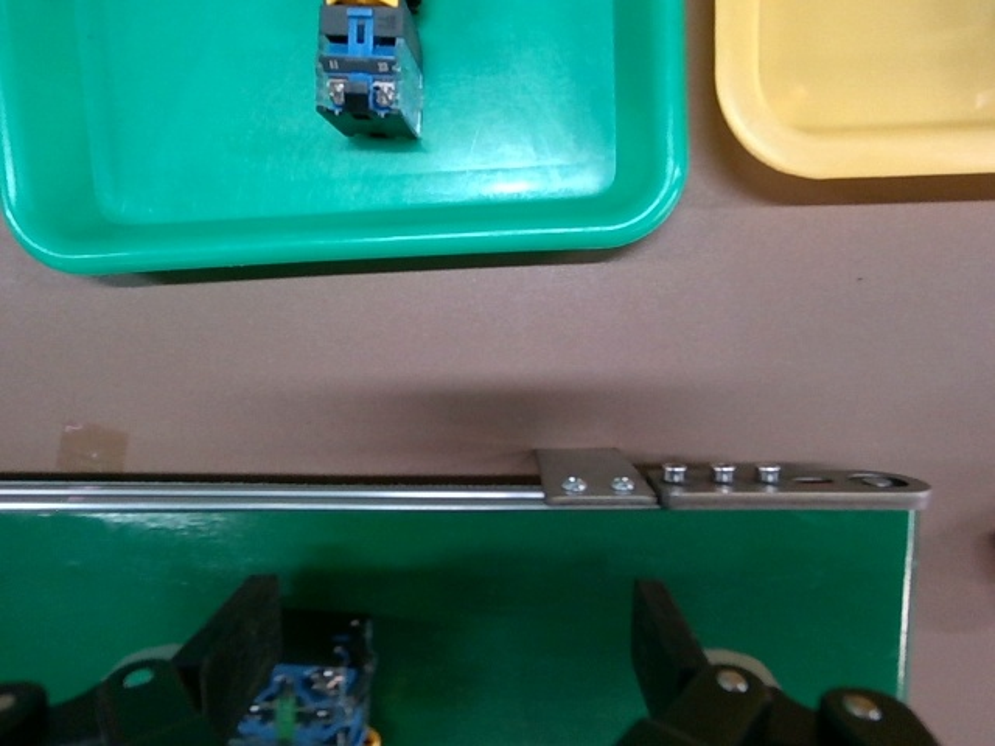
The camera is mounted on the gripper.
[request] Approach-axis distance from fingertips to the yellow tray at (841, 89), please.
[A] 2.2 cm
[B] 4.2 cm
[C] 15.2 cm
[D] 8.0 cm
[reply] [D] 8.0 cm
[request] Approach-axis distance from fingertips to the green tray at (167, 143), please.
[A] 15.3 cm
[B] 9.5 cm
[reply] [B] 9.5 cm
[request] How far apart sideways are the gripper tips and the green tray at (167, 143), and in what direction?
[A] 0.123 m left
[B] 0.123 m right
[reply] [A] 0.123 m left
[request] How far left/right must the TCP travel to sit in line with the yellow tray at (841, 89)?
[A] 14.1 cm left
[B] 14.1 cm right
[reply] [B] 14.1 cm right
